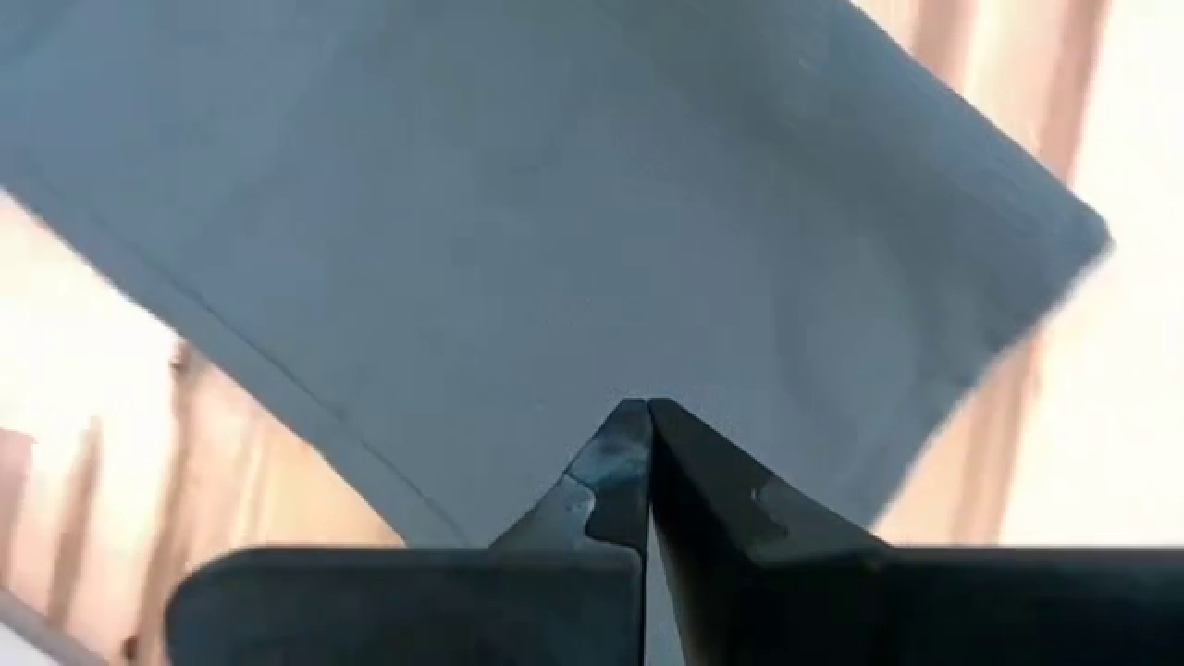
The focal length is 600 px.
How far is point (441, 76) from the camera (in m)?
0.21
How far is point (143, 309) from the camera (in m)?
0.22
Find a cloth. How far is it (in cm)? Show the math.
Pixel: (487, 213)
Edges: (104, 272), (1077, 272)
Size in the image = 1077 - 104 = 973 px
True size: about 35.1 cm
Distance = focal length * true size / size in the image = 600 * 35.1 / 973 = 21.6 cm
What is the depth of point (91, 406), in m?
0.22
